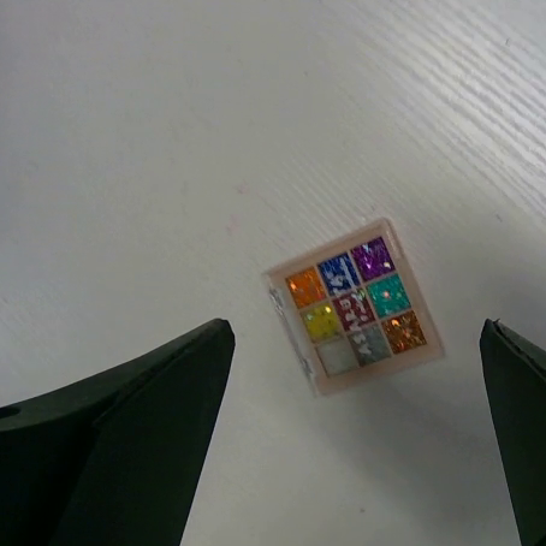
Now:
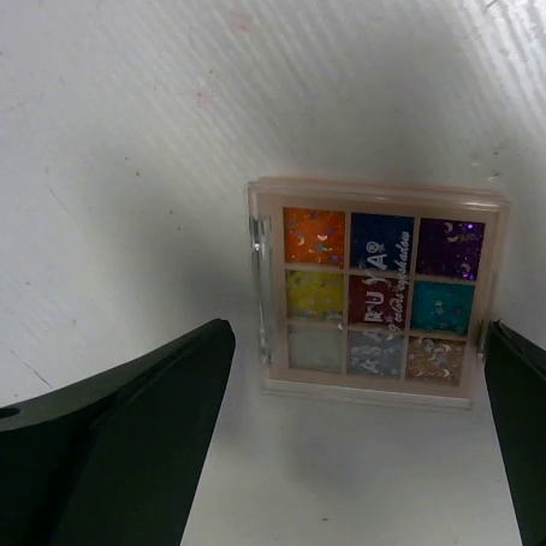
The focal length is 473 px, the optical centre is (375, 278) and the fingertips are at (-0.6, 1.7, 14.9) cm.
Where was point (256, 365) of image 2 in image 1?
[306, 383]
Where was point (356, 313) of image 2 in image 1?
[346, 323]
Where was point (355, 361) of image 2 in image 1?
[361, 356]
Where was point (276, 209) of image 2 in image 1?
[282, 281]
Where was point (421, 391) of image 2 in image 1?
[409, 357]
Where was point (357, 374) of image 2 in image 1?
[366, 364]
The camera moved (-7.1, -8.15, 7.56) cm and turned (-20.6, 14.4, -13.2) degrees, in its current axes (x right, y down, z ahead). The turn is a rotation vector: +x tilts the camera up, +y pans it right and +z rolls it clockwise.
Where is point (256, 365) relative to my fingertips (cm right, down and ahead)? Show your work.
In image 1: (306, 383)
Lens distortion: small
Corrected for the turn = (306, 383) rotated by (20.6, -14.4, 13.2) degrees = (174, 178)
Parallax in y = 178 - 365 = -187 px
Pixels from centre = 178 - 278 = -100 px
Depth = (focal length * move down - pixels from centre * move ahead) / parallax = (473 * (-8.15) - (-100) * 7.56) / (-187) = (-3854.95 - (-756)) / (-187) = -3098.95 / (-187) = 16.6 cm
Right of the camera = (x - centre x) * depth / focal length = (256 - 375) * 16.6 / 473 = -4.2 cm
Down from the camera = (y - centre y) * depth / focal length = (365 - 278) * 16.6 / 473 = 3.1 cm
From the fingertips = (right, down, depth) - fingertips = (-4.2, 3.1, 16.6) - (-0.6, 1.7, 14.9) = (-3.6, 1.4, 1.7) cm
Between the fingers? no
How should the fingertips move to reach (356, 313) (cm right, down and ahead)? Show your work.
In image 1: (346, 323)
Lens distortion: small
Corrected for the turn = (346, 323) rotated by (20.6, -14.4, 13.2) degrees = (229, 125)
Parallax in y = 125 - 313 = -188 px
Pixels from centre = 125 - 278 = -153 px
Depth = (focal length * move down - pixels from centre * move ahead) / parallax = (473 * (-8.15) - (-153) * 7.56) / (-188) = (-3854.95 - (-1156.68)) / (-188) = -2698.27 / (-188) = 14.4 cm
Right of the camera = (x - centre x) * depth / focal length = (356 - 375) * 14.4 / 473 = -0.6 cm
Down from the camera = (y - centre y) * depth / focal length = (313 - 278) * 14.4 / 473 = 1.1 cm
From the fingertips = (right, down, depth) - fingertips = (-0.6, 1.1, 14.4) - (-0.6, 1.7, 14.9) = (0.0, -0.6, -0.5) cm
Between the fingers? yes
